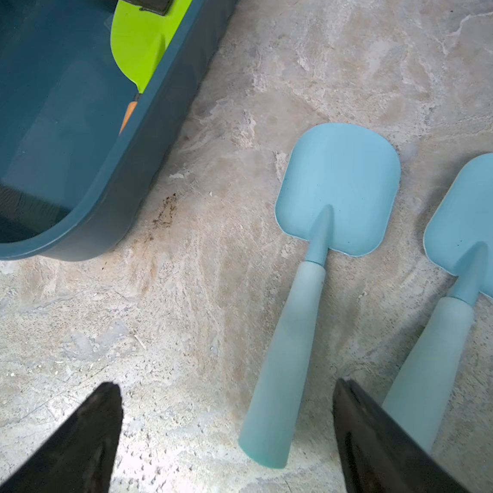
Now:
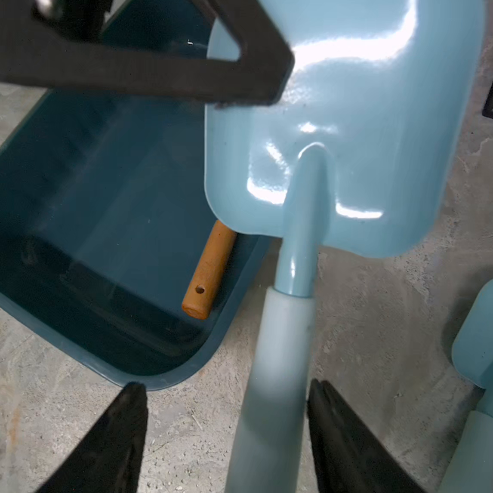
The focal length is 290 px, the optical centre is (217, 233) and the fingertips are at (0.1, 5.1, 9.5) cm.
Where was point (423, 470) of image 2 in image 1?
[389, 369]
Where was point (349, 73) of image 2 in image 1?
out of view
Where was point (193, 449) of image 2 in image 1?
[136, 370]
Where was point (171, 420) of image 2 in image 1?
[111, 342]
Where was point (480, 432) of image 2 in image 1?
[447, 318]
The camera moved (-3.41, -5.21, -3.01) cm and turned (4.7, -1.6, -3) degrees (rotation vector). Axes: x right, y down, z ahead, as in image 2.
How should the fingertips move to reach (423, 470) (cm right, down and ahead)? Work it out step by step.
In image 1: (389, 369)
Lens distortion: small, but non-square pixels can throw off triangulation
Depth by eye ~ 18.8 cm
Right of the camera ~ 13.3 cm
Down from the camera ~ 14.4 cm
Offset = (right, down, depth) - fingertips = (13.3, 14.4, 18.8) - (0.1, 5.1, 9.5) = (13.2, 9.3, 9.3) cm
Is that point where the fingertips would close? no
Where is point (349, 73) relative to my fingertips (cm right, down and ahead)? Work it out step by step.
In image 1: out of view, so can't triangulate
Depth by eye ~ 8.9 cm
Right of the camera ~ 4.1 cm
Down from the camera ~ -4.6 cm
Offset = (right, down, depth) - fingertips = (4.1, -4.6, 8.9) - (0.1, 5.1, 9.5) = (4.0, -9.7, -0.6) cm
Is that point where the fingertips would close? no
